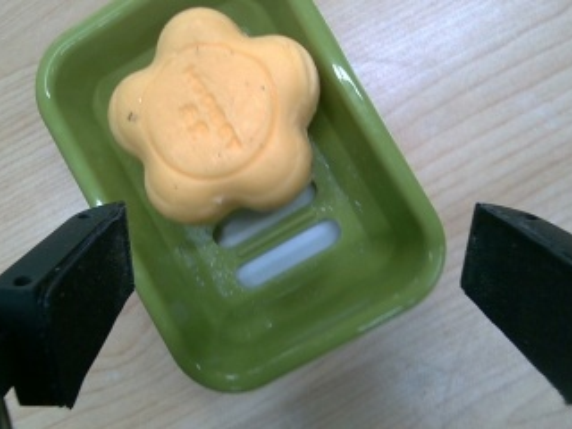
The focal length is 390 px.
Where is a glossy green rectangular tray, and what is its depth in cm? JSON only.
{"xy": [242, 331], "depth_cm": 13.9}
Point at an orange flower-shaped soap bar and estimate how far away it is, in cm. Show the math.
Pixel: (211, 113)
Opposite edges: (109, 107), (307, 126)
Apparent size = √((307 − 109)² + (126 − 107)²) = 199 px
True size ≈ 5.9 cm
Distance from the camera = focal length × true size ÷ apparent size = 390 × 5.9 ÷ 199 = 11.6 cm
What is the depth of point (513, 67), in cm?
14.3
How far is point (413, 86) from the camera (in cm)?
14.7
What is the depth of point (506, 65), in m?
0.144
